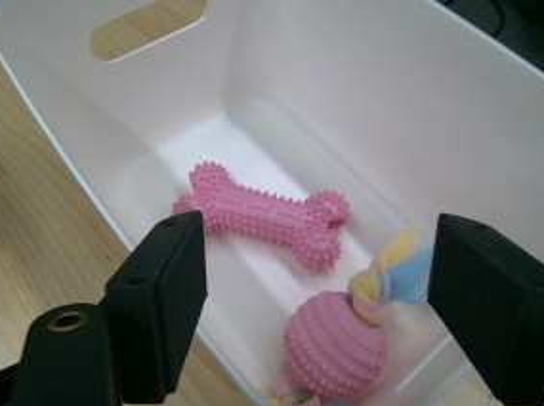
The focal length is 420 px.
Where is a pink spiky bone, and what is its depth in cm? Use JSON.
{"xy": [294, 223], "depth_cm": 26.6}
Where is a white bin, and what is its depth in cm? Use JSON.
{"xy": [355, 98], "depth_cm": 28.0}
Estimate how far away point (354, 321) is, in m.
0.23
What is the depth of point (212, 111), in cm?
34.1
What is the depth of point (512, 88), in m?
0.20
